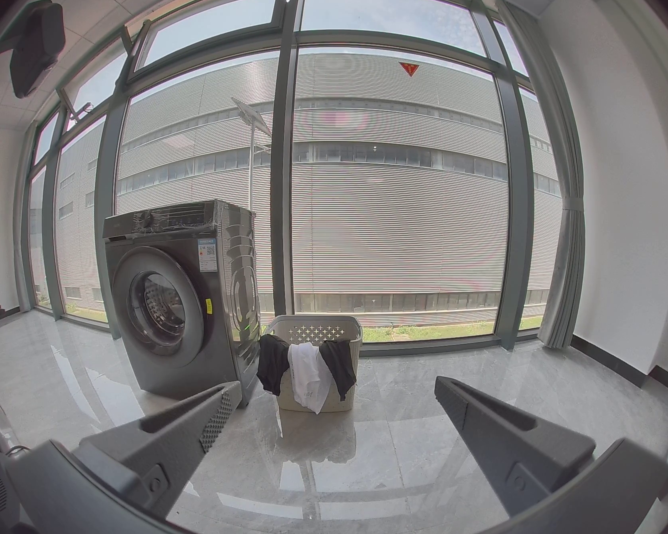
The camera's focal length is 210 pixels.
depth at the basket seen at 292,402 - 72.9 cm
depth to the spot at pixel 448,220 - 112.7 cm
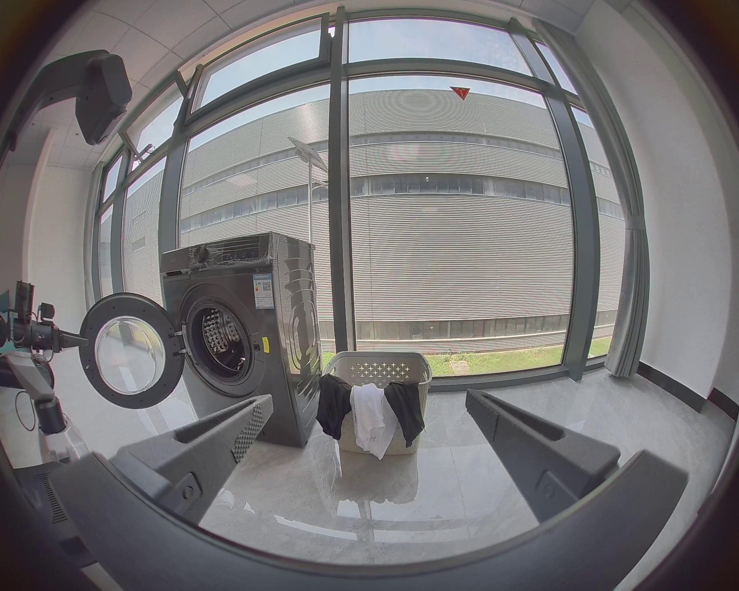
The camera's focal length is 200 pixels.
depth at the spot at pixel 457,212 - 96.3 cm
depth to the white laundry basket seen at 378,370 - 85.5 cm
